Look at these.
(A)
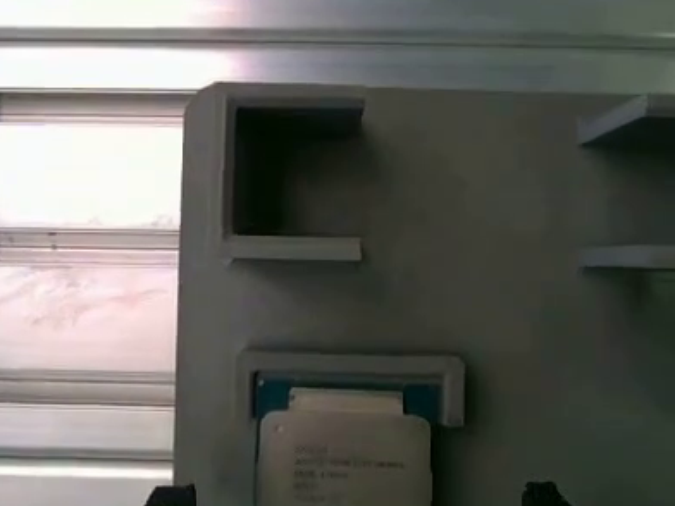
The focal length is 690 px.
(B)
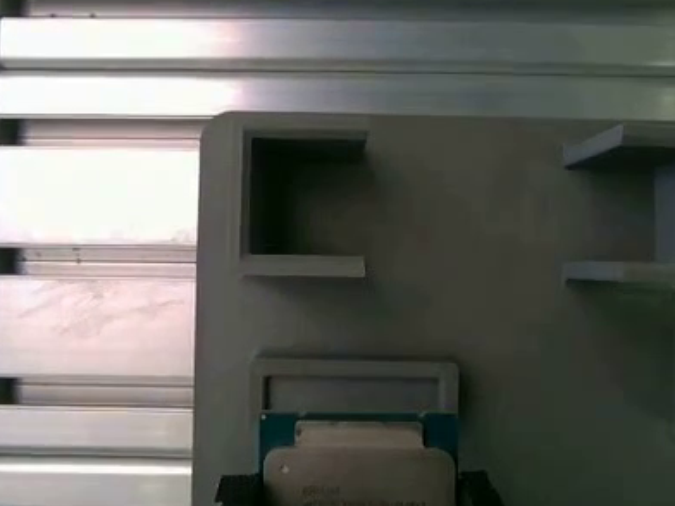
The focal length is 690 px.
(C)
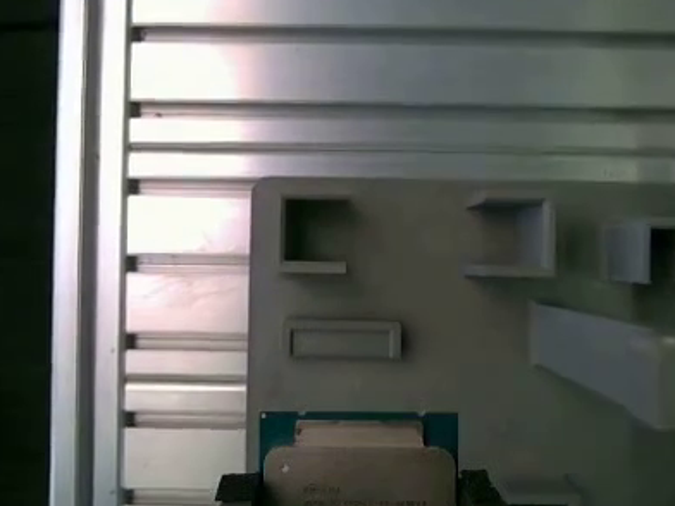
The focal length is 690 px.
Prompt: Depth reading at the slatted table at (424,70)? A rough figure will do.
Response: 352 mm

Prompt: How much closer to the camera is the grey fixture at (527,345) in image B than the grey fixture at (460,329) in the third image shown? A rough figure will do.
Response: 143 mm

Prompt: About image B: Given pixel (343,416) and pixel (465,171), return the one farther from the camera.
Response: pixel (465,171)

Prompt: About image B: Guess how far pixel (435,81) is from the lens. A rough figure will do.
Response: 210 mm

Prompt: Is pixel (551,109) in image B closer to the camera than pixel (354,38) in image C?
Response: yes

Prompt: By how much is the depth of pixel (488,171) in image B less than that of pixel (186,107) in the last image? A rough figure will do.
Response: 148 mm

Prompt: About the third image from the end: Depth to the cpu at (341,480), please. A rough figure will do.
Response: 170 mm

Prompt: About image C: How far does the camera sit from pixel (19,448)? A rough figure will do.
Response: 1167 mm

